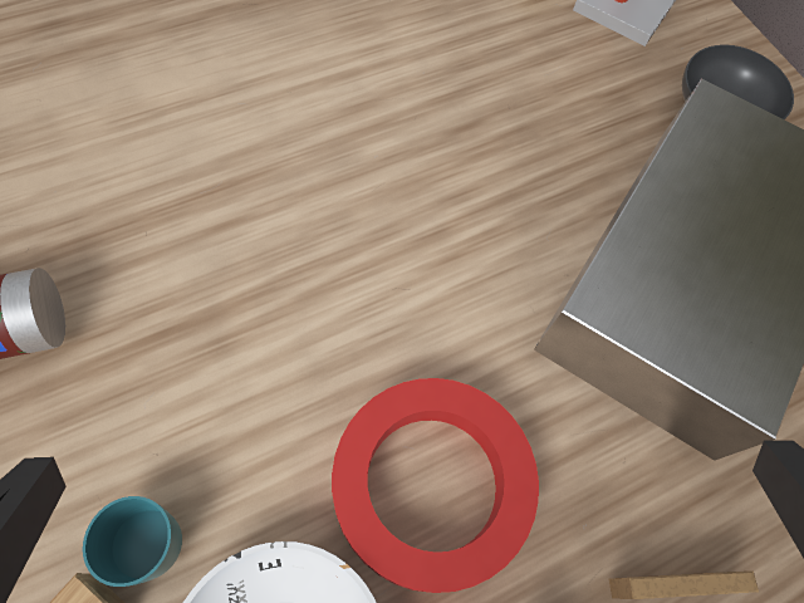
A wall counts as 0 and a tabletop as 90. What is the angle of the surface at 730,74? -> 45 degrees
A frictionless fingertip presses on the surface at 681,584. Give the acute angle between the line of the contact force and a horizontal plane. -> 90 degrees
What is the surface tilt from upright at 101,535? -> 5 degrees
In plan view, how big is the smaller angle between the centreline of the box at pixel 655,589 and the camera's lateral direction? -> 3 degrees
